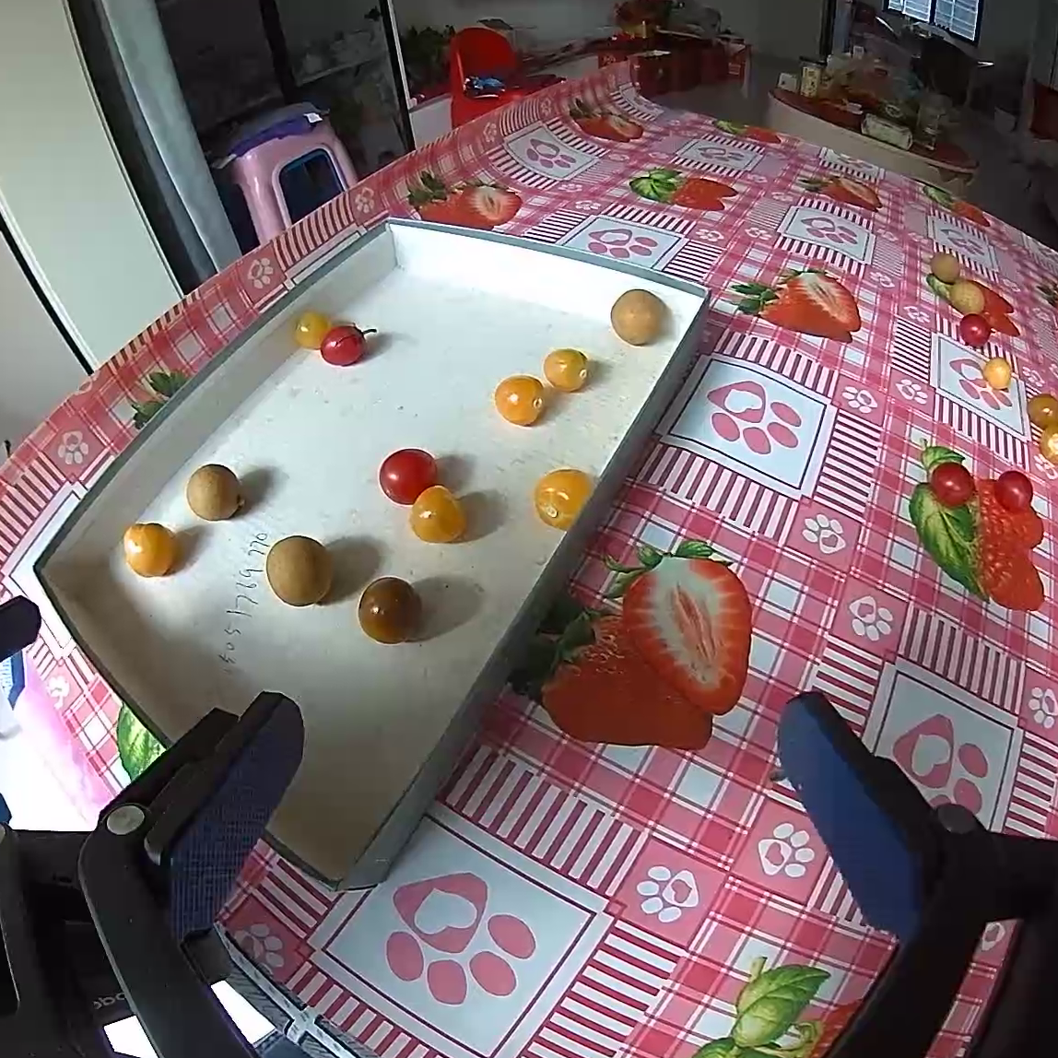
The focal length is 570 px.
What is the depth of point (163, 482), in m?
0.25
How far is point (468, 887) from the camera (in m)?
0.15
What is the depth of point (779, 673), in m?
0.18
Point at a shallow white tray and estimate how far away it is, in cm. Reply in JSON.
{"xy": [462, 308], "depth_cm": 30.4}
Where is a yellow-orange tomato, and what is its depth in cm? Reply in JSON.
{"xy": [559, 495], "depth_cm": 20.5}
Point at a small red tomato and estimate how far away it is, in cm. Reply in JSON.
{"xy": [405, 475], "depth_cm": 21.6}
